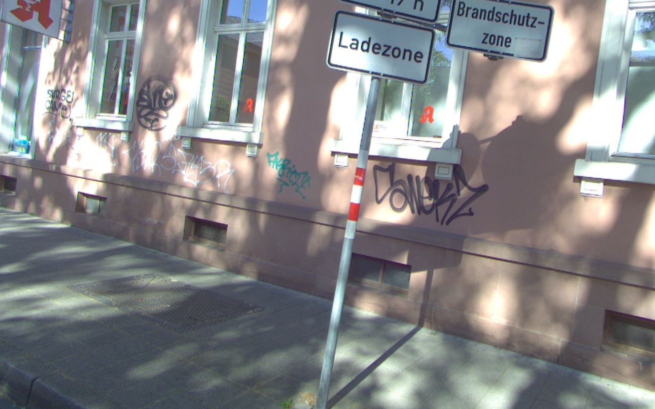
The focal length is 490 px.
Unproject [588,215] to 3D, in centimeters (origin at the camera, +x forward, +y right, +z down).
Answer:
(392, 217, 9)

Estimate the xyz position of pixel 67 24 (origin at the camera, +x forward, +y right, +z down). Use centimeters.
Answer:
(853, -431, -290)

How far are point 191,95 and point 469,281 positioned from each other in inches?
173

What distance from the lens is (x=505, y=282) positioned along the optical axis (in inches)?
166

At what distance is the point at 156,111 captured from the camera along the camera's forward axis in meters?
7.10

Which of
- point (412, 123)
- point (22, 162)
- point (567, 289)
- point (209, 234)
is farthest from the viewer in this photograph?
point (22, 162)

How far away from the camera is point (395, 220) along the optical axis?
4926 millimetres

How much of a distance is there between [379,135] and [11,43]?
8.18 m

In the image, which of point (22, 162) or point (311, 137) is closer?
point (311, 137)

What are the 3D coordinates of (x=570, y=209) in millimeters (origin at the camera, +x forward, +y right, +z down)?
(4002, 2057, 43)

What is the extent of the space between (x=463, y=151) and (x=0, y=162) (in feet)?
28.6

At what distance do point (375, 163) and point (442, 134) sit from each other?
2.80 ft

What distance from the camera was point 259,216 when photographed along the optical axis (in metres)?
5.86

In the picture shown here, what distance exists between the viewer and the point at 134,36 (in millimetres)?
7736

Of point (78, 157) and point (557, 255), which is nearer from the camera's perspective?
point (557, 255)

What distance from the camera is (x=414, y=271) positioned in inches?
185

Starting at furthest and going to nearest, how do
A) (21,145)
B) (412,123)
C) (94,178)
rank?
(21,145), (94,178), (412,123)

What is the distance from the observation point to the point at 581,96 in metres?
3.98

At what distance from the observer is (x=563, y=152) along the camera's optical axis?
13.3ft

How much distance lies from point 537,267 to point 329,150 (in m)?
2.45

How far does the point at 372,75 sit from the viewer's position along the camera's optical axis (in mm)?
2726

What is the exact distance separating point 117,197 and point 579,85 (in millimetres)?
6235
